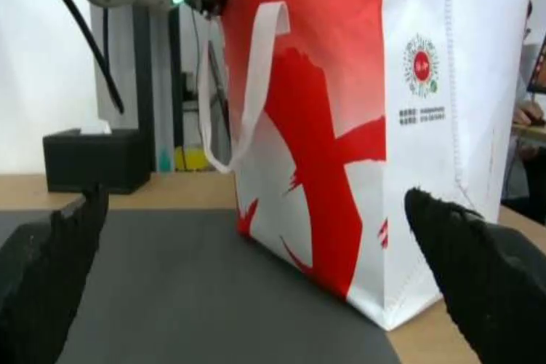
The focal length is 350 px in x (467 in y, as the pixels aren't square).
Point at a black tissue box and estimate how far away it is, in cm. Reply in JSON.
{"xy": [115, 161], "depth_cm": 74.3}
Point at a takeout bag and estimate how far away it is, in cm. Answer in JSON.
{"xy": [374, 46], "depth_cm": 32.1}
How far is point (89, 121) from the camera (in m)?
0.929
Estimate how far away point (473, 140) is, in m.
0.373
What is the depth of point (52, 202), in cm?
73.0
